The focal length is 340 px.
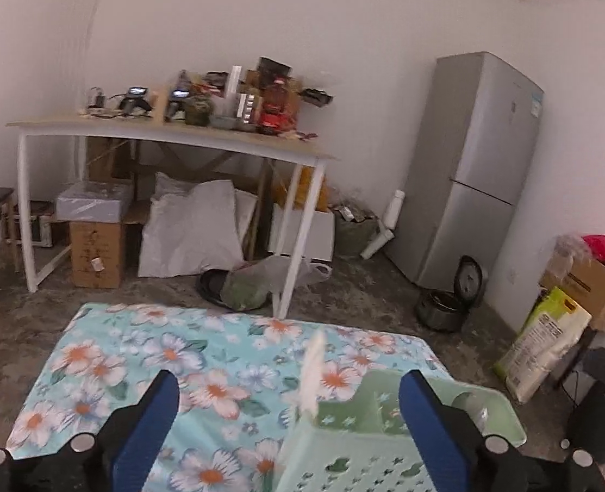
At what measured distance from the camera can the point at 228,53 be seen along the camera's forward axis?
1.876 metres

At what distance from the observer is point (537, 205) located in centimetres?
180.1

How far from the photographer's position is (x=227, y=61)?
1894mm

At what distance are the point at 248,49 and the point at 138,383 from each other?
7.034ft

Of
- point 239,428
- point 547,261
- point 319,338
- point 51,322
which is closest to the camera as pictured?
point 319,338

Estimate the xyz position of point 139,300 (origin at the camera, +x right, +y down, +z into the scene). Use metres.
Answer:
(-0.663, 0.207, 1.234)

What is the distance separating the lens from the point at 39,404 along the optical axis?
9.24 inches

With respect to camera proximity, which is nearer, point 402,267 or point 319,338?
point 319,338

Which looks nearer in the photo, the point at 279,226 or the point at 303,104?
the point at 279,226

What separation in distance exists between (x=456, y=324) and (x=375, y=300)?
458 millimetres

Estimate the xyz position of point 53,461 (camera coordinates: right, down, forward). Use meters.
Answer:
(-0.060, 0.050, 0.051)

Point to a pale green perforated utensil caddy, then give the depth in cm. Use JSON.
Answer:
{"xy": [355, 462], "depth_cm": 17.9}

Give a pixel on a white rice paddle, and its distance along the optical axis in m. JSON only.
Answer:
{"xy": [312, 376], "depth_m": 0.182}

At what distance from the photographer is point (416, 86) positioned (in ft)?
6.912

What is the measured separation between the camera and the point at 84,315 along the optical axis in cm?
39.3

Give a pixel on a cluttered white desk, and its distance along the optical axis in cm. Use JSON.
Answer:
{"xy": [175, 131], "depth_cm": 94.6}

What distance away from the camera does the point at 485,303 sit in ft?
7.004

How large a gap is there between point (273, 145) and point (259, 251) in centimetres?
91.8

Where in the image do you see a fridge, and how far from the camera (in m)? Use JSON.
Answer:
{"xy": [474, 169], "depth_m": 1.787}

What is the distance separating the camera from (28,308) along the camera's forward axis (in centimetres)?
95.6

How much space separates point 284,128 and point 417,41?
4.668ft
